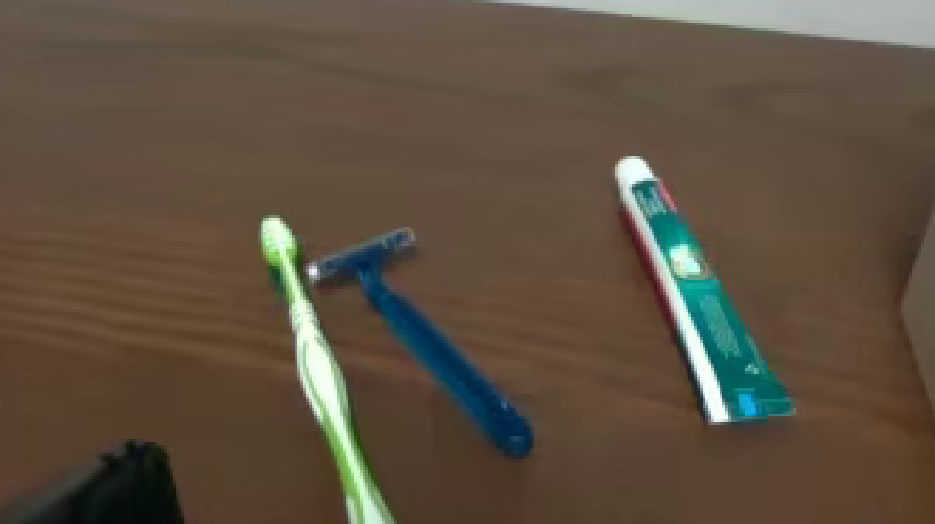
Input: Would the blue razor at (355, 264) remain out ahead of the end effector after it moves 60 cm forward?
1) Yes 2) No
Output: 2
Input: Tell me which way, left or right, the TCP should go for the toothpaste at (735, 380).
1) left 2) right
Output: 2
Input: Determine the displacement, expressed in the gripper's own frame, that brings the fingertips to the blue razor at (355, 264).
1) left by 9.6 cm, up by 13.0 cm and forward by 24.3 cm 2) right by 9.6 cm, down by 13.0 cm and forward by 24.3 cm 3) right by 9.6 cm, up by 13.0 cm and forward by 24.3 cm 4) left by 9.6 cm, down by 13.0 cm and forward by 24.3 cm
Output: 4
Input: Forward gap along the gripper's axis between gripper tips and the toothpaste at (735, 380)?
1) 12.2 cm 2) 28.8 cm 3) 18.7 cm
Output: 3
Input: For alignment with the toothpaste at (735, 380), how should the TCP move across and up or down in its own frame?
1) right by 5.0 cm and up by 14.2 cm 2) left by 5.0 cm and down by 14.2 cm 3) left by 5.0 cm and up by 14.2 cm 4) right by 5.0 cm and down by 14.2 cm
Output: 4
